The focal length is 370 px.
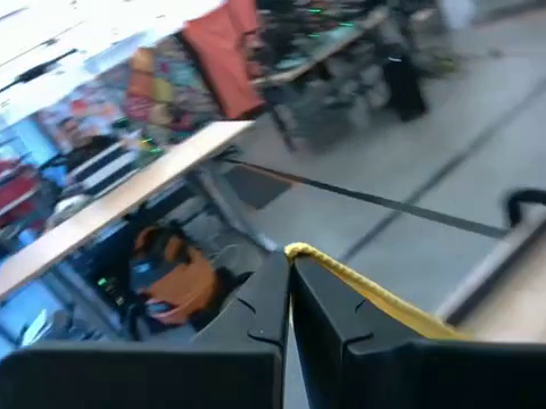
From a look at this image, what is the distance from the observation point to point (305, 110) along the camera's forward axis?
4.121 m

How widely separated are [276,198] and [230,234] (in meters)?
0.595

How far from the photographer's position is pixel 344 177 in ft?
10.605

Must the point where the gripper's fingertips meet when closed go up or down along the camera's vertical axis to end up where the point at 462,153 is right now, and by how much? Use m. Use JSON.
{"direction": "up", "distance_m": 0.385}

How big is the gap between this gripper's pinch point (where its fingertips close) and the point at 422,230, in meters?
2.298

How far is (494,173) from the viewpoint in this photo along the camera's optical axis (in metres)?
2.369

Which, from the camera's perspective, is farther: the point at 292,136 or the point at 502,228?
the point at 292,136

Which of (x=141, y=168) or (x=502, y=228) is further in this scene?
(x=141, y=168)

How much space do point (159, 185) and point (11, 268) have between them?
106.5 cm

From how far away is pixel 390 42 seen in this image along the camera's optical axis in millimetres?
4209

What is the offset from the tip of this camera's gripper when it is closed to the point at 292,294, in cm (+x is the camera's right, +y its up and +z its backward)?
(-0.1, -0.2, 1.9)

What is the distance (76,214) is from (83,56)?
6.016 feet

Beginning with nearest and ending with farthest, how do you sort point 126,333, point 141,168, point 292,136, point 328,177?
point 126,333
point 141,168
point 328,177
point 292,136

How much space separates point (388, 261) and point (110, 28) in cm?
343.7

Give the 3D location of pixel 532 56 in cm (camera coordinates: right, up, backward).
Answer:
(243.1, 138.9, -352.4)

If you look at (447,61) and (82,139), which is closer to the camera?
(82,139)

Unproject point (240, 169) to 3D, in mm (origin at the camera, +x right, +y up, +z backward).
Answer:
(-408, 432, -4607)

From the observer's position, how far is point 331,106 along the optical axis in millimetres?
4434

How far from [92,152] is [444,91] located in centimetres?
342.5

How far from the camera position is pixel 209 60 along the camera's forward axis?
371.2 centimetres

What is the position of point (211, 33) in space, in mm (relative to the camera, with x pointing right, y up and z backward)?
(-621, 1709, -3659)

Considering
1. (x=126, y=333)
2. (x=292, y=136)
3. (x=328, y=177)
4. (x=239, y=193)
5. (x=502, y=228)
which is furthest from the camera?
(x=292, y=136)

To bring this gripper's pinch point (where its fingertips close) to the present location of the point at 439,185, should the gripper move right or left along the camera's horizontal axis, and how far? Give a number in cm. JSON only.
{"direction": "right", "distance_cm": 111.3}

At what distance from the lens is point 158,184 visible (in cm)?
229.5

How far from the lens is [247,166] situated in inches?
182.16

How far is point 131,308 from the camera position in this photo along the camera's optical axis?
7.862 feet

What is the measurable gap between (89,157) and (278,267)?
11.471 feet
